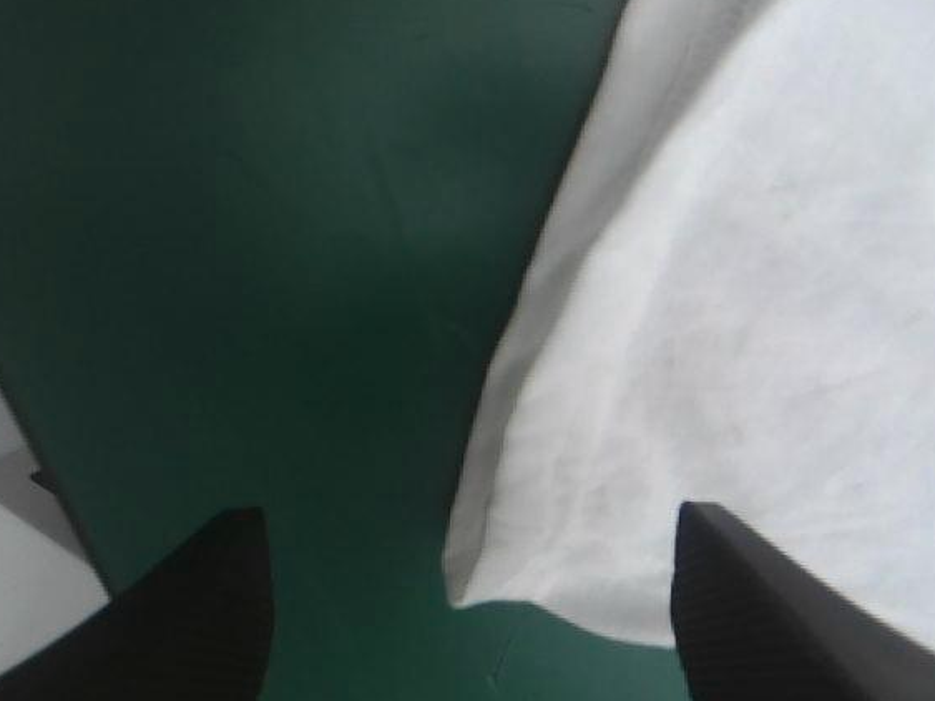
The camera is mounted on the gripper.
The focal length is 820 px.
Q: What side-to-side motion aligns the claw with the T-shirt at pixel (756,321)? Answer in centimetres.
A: 5.1 centimetres to the right
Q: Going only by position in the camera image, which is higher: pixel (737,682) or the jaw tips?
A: the jaw tips
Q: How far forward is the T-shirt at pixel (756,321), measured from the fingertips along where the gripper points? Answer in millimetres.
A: around 31 millimetres
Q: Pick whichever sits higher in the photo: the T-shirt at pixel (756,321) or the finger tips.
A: the T-shirt at pixel (756,321)
